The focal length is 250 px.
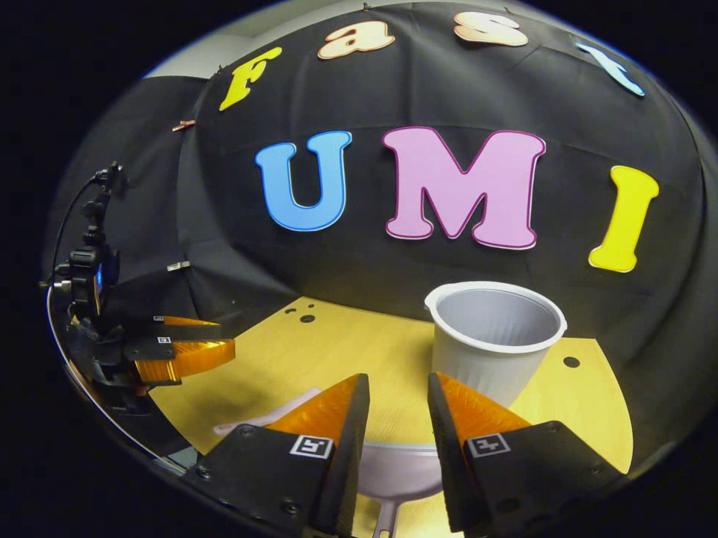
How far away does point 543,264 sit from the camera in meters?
0.43

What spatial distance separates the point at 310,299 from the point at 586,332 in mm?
1008

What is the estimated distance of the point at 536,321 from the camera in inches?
13.01

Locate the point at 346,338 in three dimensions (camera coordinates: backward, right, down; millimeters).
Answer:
(-669, -40, 229)

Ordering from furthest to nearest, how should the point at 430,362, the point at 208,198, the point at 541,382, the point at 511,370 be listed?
the point at 208,198 > the point at 430,362 > the point at 541,382 > the point at 511,370

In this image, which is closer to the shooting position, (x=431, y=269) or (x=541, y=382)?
(x=541, y=382)

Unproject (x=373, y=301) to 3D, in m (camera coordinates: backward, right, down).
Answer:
(-0.749, 0.045, 0.117)

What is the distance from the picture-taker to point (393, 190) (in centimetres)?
52.8

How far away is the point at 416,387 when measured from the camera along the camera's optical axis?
436mm

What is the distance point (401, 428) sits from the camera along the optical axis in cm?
33.2

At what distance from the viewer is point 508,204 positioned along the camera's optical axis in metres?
0.41

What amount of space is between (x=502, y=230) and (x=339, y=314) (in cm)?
60.8

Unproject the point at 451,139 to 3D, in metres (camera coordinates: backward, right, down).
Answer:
(-0.403, 0.180, -0.310)

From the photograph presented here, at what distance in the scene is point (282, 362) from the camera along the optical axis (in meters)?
0.57

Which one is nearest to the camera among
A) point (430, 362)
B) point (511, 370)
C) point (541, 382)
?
point (511, 370)

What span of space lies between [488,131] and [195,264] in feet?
3.55

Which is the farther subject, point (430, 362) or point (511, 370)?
point (430, 362)

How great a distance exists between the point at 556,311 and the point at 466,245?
282mm

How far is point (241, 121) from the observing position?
0.60 m

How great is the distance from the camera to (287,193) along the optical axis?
0.64 m

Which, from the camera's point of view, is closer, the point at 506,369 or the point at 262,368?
the point at 506,369

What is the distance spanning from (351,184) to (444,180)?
0.23 metres

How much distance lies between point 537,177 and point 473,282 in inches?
11.46
